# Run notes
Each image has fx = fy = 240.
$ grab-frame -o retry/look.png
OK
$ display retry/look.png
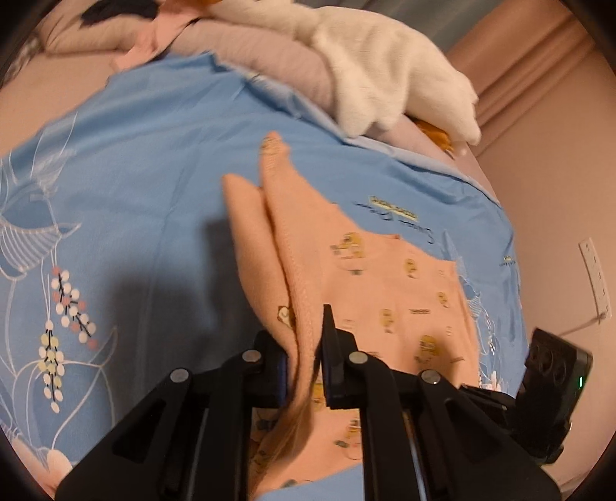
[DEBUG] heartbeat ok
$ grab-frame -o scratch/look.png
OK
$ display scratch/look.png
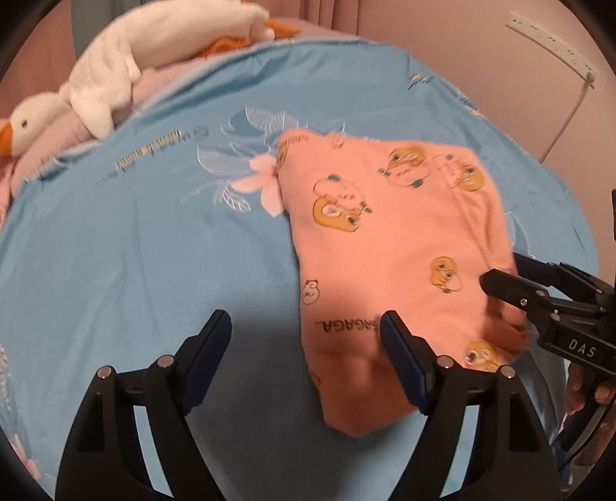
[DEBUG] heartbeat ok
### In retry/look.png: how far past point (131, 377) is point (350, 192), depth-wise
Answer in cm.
18.5

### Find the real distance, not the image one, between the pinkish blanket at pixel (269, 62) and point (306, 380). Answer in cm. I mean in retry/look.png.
38.6

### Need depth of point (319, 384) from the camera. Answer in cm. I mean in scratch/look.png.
11.1

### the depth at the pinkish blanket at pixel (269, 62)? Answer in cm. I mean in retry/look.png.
26.7

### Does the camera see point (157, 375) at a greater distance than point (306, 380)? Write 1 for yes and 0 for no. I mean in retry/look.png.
1

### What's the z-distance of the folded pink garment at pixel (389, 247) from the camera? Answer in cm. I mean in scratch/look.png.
14.1

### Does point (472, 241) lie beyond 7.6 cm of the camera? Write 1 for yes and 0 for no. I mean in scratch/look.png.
1

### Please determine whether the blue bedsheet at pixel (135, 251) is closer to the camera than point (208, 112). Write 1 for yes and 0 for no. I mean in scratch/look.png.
1

